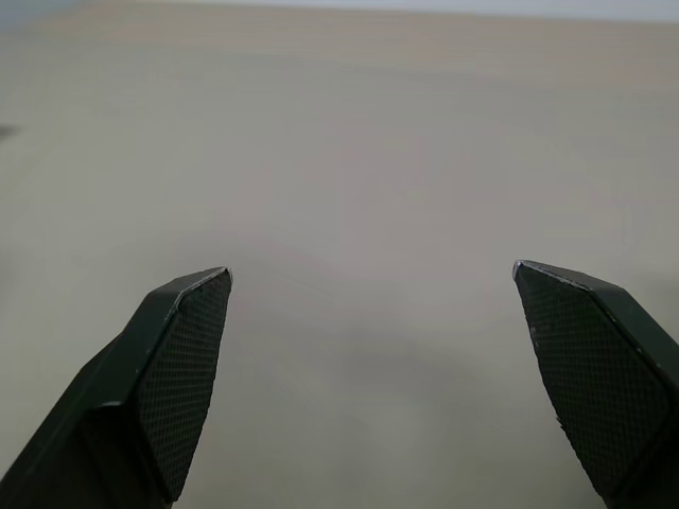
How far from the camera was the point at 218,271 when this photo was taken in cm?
9.7

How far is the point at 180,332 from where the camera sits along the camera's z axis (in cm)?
7.1

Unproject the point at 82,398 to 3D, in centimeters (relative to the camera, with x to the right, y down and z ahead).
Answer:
(-3.4, 2.0, 5.6)

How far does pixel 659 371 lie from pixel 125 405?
0.07m

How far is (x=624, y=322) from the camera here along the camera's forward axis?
0.218 feet

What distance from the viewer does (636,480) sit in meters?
0.06

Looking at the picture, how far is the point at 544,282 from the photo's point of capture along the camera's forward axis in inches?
3.44

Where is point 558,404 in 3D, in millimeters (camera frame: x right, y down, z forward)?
(44, 30, 82)

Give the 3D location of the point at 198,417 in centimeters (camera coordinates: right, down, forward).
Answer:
(-2.6, 3.1, 8.0)

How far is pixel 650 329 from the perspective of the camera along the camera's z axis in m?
0.07

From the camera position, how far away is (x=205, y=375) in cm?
8.4

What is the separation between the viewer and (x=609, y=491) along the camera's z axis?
0.220ft

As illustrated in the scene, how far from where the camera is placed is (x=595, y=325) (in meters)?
0.07
